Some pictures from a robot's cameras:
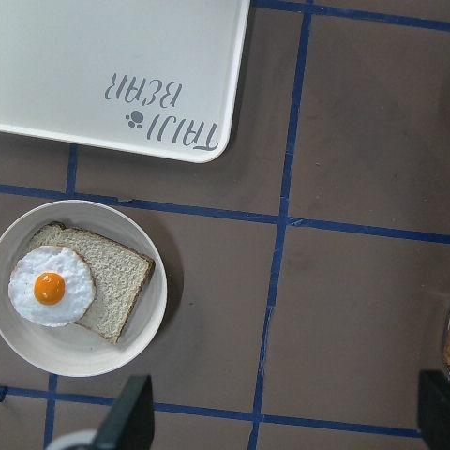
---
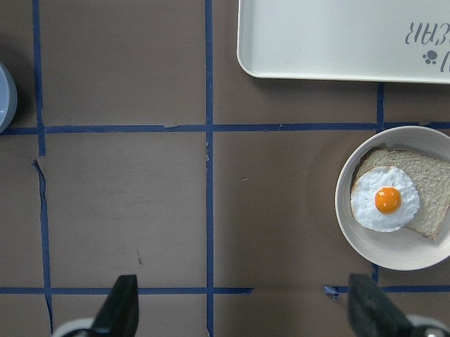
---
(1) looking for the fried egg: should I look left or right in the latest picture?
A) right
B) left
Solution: A) right
